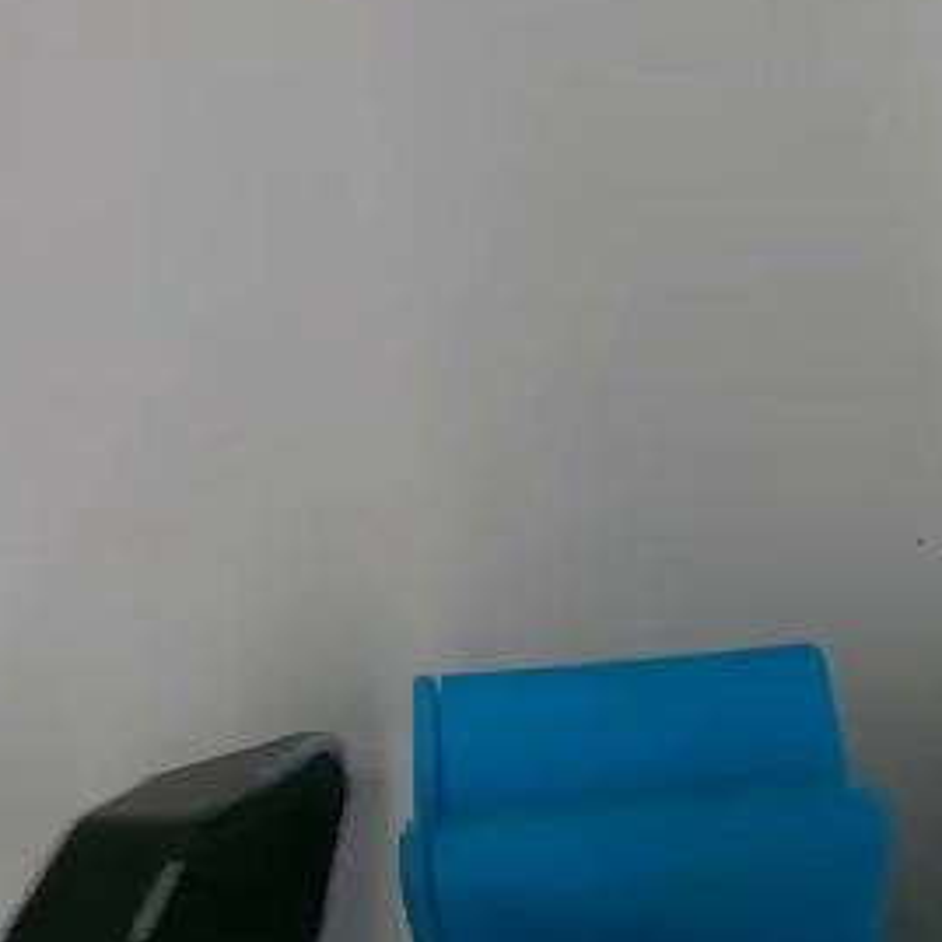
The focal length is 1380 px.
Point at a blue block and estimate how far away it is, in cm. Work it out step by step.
Position in the image: (642, 842)
Endpoints: (416, 929), (885, 870)
Apparent size = √((885 - 416)² + (929 - 870)²) = 473 px
Real size ≈ 3.2 cm
Depth = focal length · real size / apparent size = 1380 · 3.2 / 473 = 9.3 cm
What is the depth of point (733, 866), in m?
0.09
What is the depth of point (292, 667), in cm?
12.1
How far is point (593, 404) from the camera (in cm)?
13.4
